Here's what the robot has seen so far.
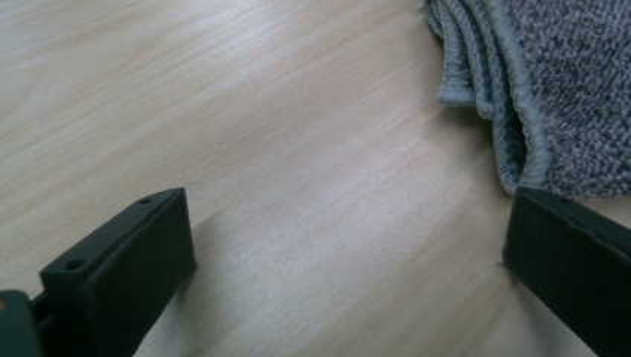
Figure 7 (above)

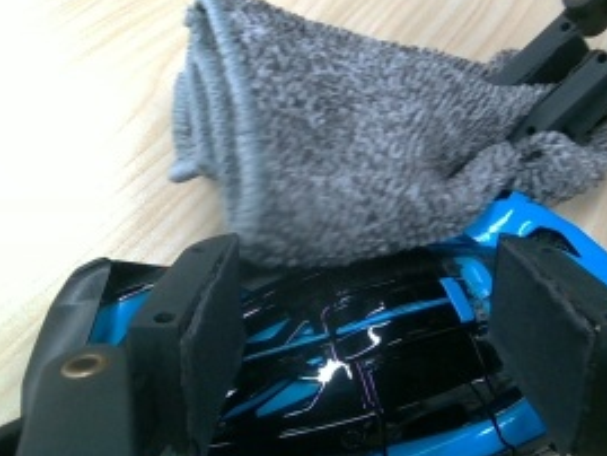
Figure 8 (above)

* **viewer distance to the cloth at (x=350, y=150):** 10.8 cm
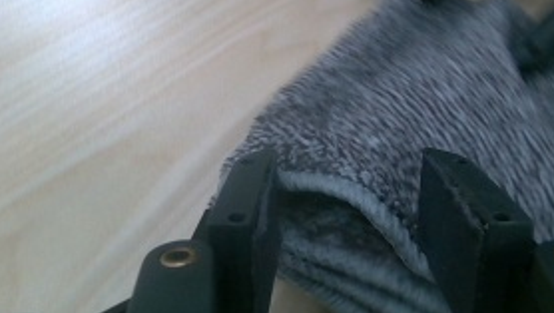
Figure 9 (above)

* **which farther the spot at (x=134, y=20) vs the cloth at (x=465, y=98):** The spot at (x=134, y=20)
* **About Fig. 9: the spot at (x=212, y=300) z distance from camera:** 6.2 cm
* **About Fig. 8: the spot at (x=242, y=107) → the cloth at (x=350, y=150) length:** 2.5 cm
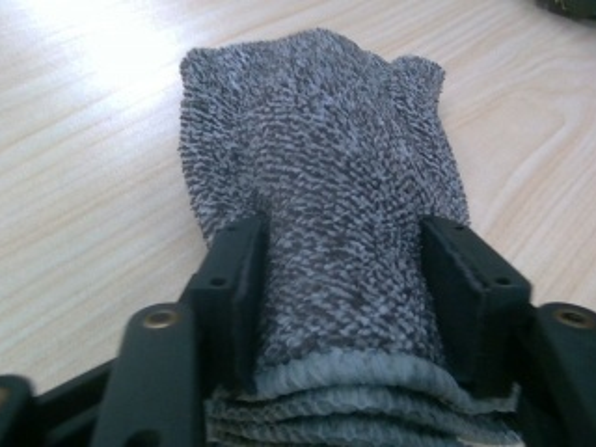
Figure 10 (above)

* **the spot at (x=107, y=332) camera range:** 11.8 cm
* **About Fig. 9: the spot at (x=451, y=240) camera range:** 7.9 cm
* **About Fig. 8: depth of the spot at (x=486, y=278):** 10.3 cm
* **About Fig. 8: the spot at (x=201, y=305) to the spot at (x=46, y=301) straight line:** 9.4 cm
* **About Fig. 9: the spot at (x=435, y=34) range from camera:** 15.7 cm
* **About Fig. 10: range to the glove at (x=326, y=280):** 8.2 cm
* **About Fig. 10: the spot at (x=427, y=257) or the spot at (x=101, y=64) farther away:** The spot at (x=101, y=64)
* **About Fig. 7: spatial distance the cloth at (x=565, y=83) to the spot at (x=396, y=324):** 8.6 cm
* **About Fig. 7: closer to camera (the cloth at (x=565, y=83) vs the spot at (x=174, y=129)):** The cloth at (x=565, y=83)
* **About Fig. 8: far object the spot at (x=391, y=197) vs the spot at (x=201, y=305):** The spot at (x=391, y=197)
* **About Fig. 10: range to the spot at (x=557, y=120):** 18.0 cm
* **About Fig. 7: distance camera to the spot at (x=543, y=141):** 8.8 cm
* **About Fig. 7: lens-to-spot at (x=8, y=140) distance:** 11.7 cm
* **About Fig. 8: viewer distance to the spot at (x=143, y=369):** 6.6 cm
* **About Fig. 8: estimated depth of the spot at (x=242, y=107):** 10.4 cm
